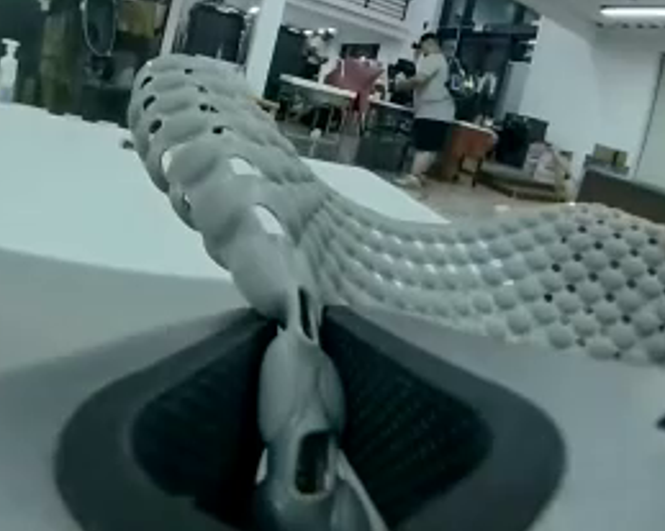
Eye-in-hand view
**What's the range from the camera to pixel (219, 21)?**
293.5 cm.

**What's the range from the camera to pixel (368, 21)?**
507.6 cm.

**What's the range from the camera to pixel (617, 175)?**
150.5 cm.

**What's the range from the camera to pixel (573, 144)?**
518.0 cm.

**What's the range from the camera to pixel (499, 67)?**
513.8 cm.

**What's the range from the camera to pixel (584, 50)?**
460.0 cm.

